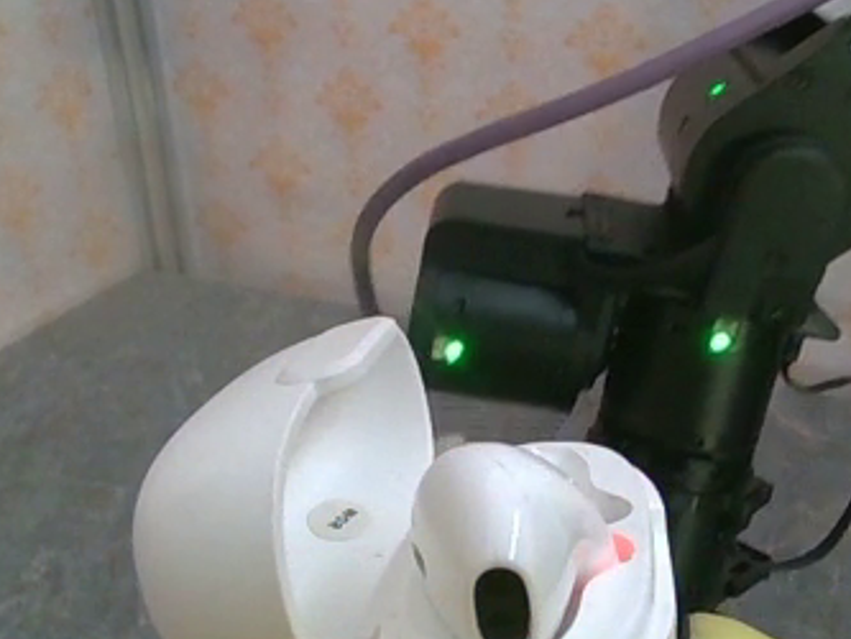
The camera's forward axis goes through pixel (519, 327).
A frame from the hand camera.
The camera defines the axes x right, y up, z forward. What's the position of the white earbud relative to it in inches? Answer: (0.0, -0.5, 2.5)
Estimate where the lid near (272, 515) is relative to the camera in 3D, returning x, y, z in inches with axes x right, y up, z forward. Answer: (-0.6, -0.5, 2.5)
